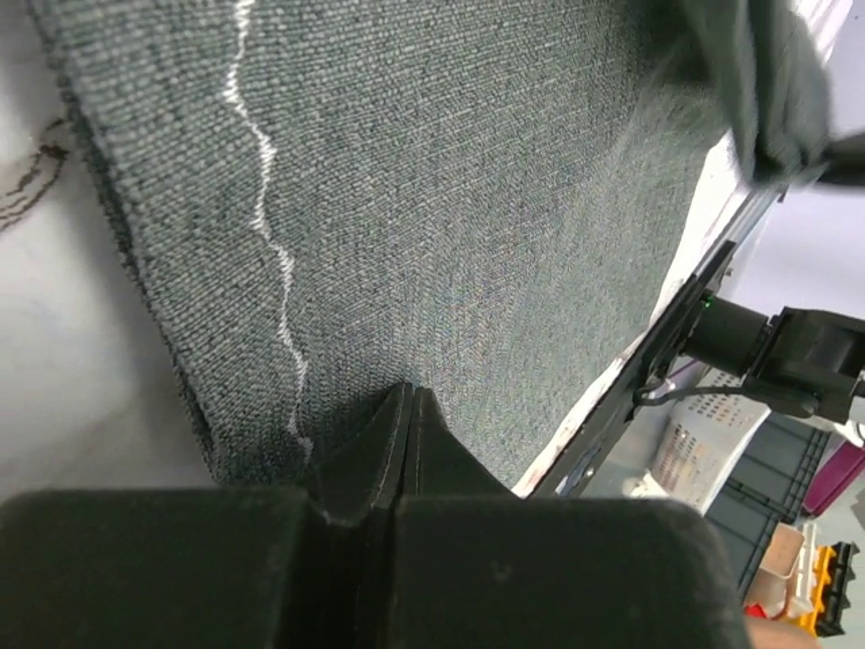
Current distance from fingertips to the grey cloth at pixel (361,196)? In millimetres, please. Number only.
66
